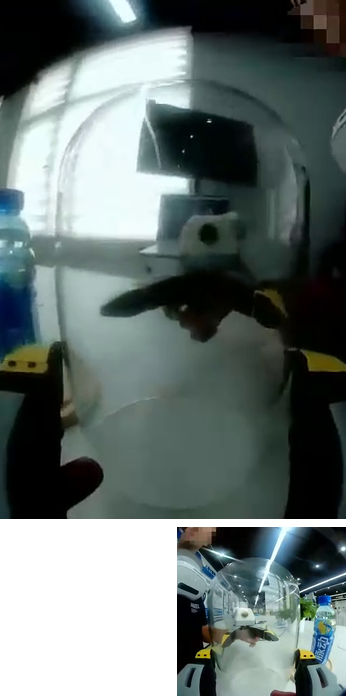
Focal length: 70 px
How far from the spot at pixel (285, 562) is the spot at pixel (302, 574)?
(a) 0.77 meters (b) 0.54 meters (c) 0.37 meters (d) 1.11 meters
(d) 1.11 meters
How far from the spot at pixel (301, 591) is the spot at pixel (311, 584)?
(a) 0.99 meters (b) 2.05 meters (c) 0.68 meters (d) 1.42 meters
(a) 0.99 meters
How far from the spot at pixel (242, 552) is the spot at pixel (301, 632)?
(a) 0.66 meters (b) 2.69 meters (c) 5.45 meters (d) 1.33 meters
(b) 2.69 meters
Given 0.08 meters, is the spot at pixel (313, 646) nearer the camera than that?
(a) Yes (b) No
(b) No
